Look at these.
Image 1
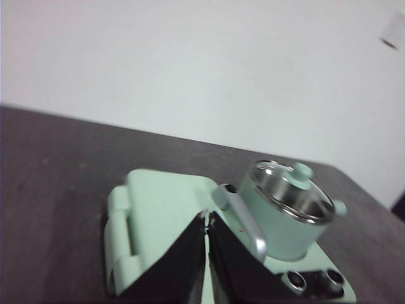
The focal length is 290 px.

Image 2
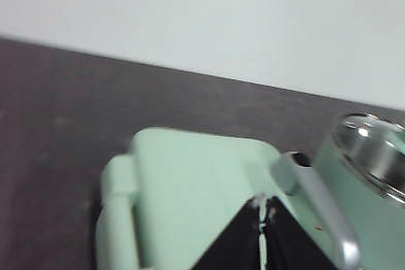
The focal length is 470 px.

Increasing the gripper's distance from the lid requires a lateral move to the left.
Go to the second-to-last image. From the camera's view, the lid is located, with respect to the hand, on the right.
